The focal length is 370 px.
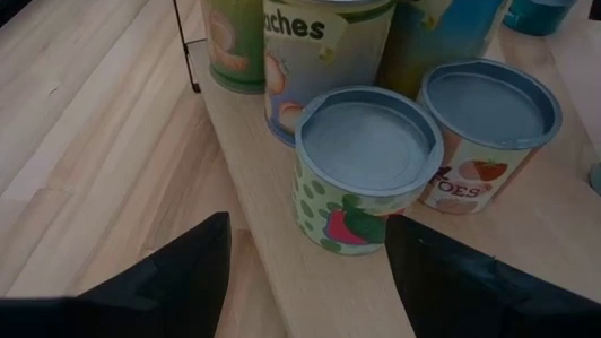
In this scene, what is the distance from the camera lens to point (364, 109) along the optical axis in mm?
184

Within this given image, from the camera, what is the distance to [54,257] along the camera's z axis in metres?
0.223

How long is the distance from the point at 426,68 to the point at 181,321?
0.625 feet

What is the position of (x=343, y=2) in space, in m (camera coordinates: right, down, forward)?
(0.018, -0.071, 0.156)

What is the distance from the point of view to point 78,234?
0.768 feet

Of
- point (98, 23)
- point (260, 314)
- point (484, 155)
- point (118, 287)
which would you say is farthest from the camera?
point (98, 23)

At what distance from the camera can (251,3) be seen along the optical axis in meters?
0.204

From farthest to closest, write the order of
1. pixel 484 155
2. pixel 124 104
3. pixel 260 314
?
pixel 124 104 > pixel 260 314 > pixel 484 155

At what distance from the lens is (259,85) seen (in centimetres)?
25.0

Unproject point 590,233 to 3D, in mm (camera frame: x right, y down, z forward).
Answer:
(160, 36, 209)

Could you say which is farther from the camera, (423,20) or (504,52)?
(504,52)

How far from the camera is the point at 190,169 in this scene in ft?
0.893

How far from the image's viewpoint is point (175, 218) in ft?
0.808

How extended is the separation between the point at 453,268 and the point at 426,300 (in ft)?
0.048

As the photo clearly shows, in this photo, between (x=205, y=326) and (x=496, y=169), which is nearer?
(x=205, y=326)

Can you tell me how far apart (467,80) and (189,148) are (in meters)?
0.198

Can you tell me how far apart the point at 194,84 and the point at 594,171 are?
0.327 meters

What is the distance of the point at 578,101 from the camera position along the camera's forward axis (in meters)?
0.343

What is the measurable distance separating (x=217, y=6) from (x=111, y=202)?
15.1cm

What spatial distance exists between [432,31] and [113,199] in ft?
0.752

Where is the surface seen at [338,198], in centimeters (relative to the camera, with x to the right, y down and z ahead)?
(1.5, 1.2, 15.3)

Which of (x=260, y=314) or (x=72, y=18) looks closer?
(x=260, y=314)

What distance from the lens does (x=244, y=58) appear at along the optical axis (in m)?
0.234
